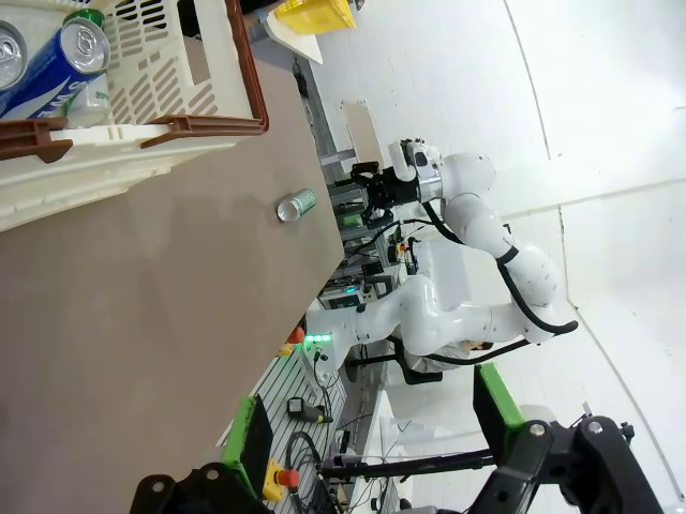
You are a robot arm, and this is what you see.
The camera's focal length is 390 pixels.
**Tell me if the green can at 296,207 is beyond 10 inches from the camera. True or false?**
true

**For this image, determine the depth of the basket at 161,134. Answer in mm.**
approximately 204 millimetres

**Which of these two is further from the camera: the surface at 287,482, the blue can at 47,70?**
the surface at 287,482

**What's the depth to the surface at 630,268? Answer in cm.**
approximately 391.0 centimetres

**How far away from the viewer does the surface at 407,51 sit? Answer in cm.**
approximately 402.3 centimetres

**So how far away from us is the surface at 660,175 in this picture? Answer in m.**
approximately 3.433 metres

